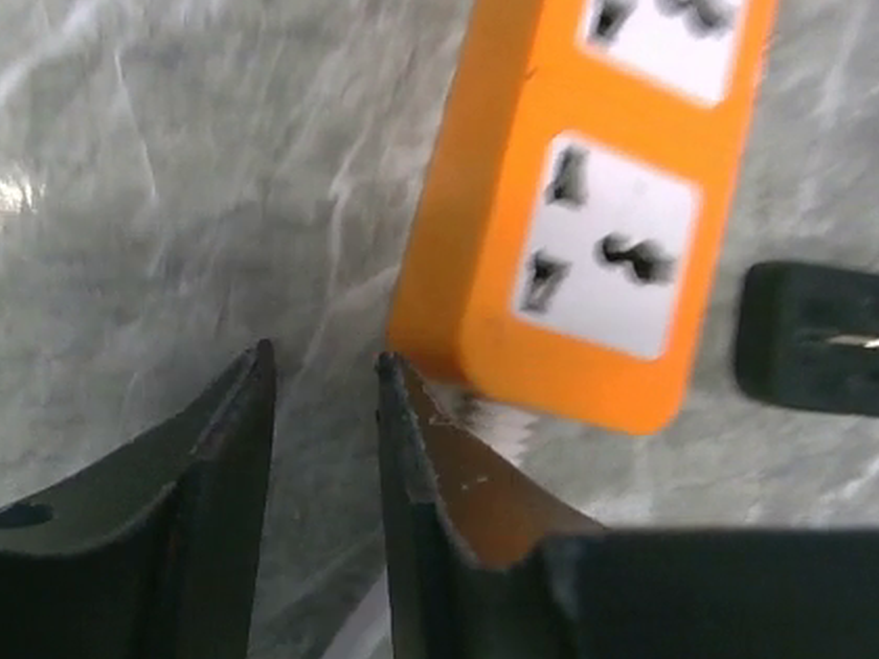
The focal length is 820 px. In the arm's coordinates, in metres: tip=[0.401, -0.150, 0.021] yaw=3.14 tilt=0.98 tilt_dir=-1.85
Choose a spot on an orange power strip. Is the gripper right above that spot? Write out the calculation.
Orange power strip: pixel (572, 216)
Going straight down, the gripper lands at: (307, 366)
Error right in the picture: about 0.038 m
Error up in the picture: about 0.028 m
Picture right, in the arm's axes = (cos(yaw), sin(yaw)) = (cos(3.14), sin(3.14)) = (-1.000, 0.002)
Picture up, in the arm's axes = (-sin(yaw), cos(yaw)) = (-0.002, -1.000)
Move = error right * picture right + error up * picture up = 0.038 * (-1.000, 0.002) + 0.028 * (-0.002, -1.000) = (-0.038, -0.028) m
New position = tip + move = (0.401, -0.150) + (-0.038, -0.028) = (0.363, -0.178) m
Distance to move = sqrt((-0.038)^2 + (-0.028)^2) = 0.047 m
Lined up (within 0.02 m)? 0.047 >= 0.02, so no
